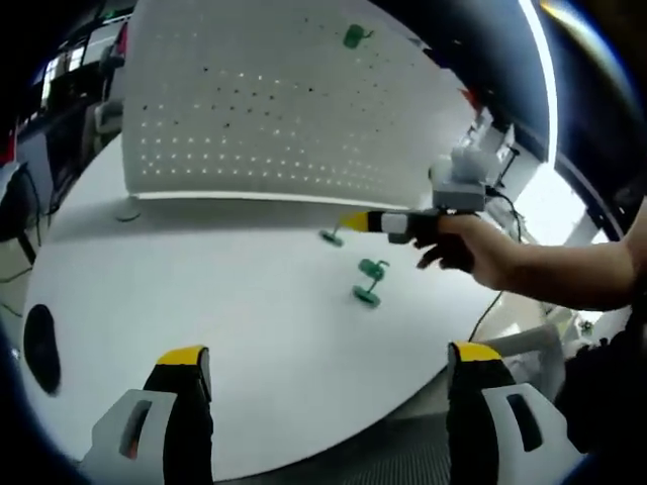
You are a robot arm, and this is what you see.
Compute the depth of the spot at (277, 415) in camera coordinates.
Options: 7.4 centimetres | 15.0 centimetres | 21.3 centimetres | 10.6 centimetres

15.0 centimetres

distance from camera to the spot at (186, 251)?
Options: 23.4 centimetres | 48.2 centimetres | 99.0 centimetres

23.4 centimetres

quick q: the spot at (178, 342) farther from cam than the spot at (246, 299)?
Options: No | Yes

No

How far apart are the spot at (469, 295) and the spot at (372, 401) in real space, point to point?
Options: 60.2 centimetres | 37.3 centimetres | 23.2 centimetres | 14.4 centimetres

37.3 centimetres

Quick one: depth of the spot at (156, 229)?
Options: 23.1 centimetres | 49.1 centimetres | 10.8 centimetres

23.1 centimetres

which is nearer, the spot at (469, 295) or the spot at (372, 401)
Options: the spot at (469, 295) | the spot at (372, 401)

the spot at (372, 401)

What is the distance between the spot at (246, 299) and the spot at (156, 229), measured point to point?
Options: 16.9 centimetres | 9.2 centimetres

16.9 centimetres

